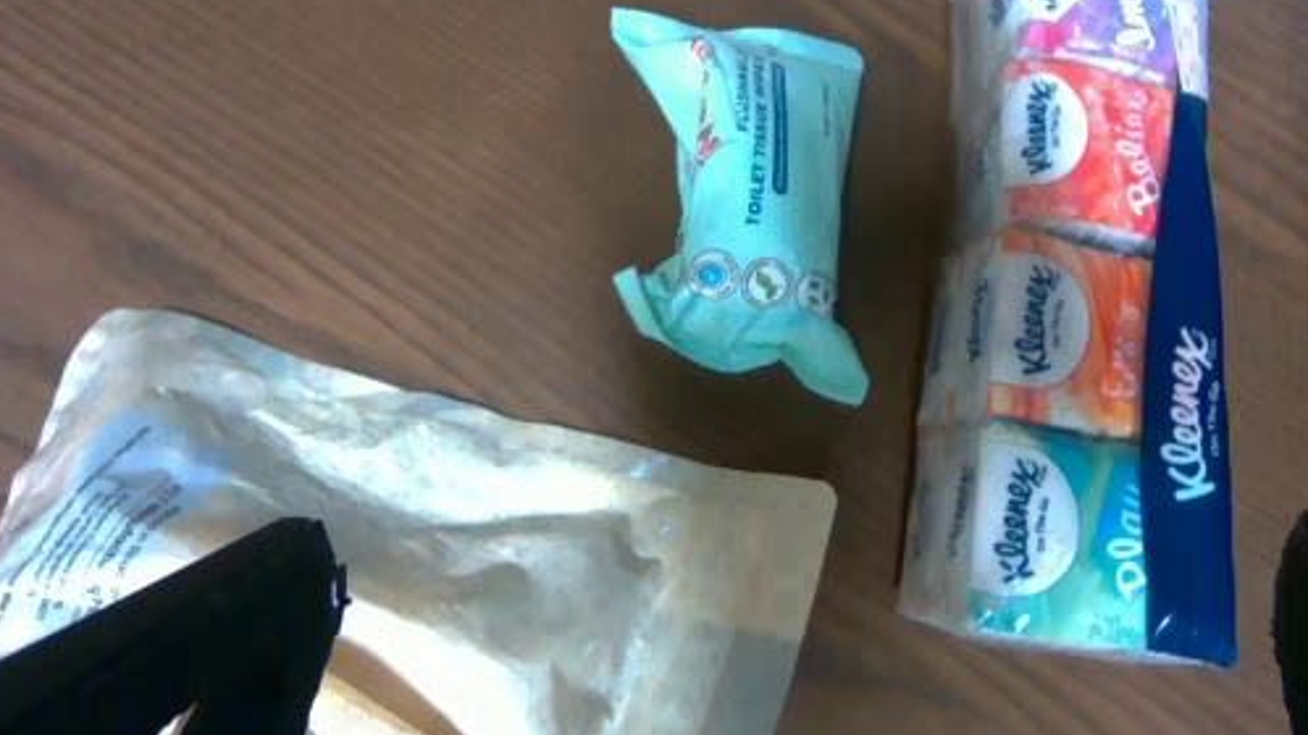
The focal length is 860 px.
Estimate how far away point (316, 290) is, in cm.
26.7
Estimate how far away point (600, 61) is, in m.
0.302
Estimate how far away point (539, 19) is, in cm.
30.5
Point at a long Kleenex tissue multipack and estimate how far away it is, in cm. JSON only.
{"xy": [1070, 494], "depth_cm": 20.9}
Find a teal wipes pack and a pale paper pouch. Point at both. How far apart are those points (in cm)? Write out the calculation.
Teal wipes pack: at (749, 85), depth ≈ 25.5 cm
Pale paper pouch: at (587, 568), depth ≈ 23.4 cm
Gap across the image ≈ 14.4 cm
Depth gap = 25.5 - 23.4 = 2.1 cm
Distance = √(gap across the image² + depth gap²) = √(14.4² + 2.1²) = 14.6 cm
